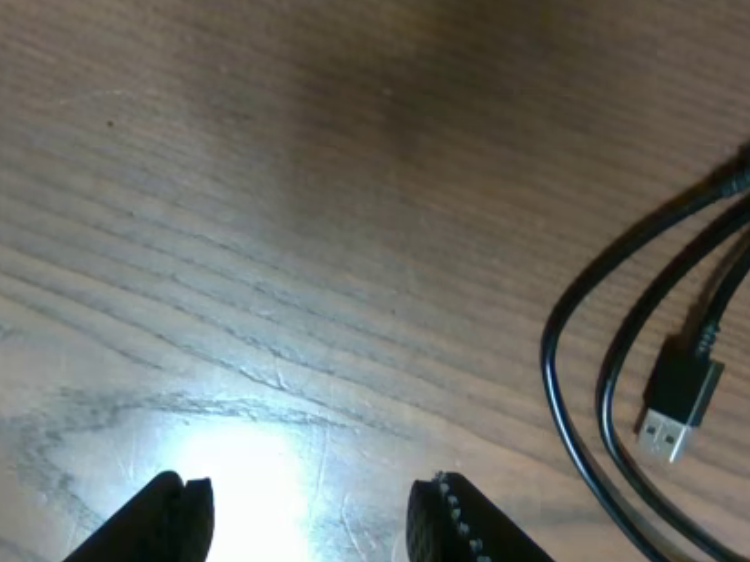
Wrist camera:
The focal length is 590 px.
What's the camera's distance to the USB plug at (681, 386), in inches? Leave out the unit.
7.2
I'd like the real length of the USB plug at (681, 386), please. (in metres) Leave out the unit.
0.036
